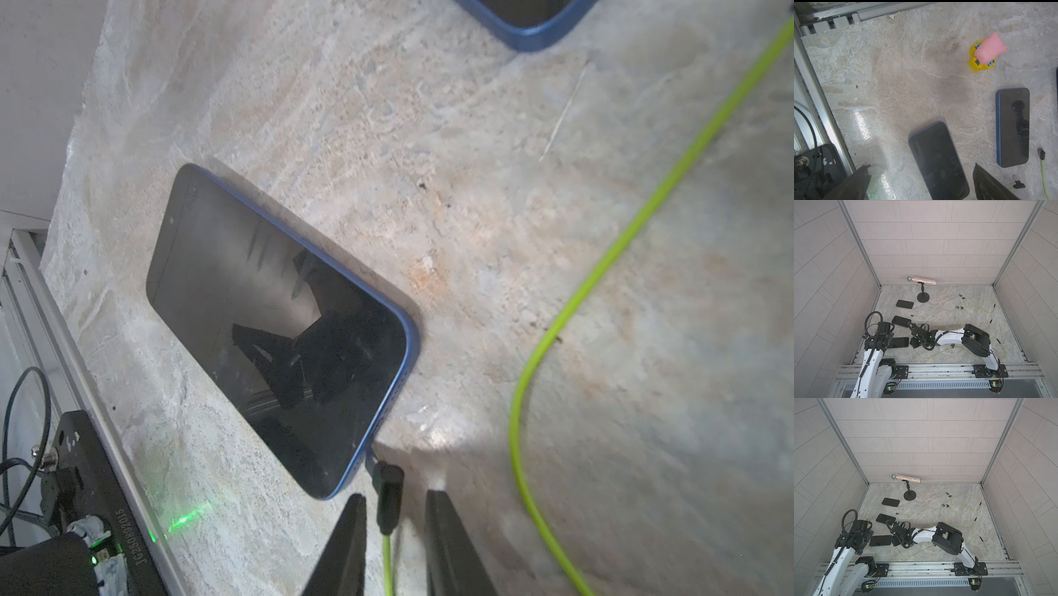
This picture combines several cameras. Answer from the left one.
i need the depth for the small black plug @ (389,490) 9.8 centimetres
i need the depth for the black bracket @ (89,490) 19.1 centimetres
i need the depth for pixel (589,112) 8.9 centimetres
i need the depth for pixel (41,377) 24.4 centimetres
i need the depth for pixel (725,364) 7.2 centimetres
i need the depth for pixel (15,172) 30.8 centimetres
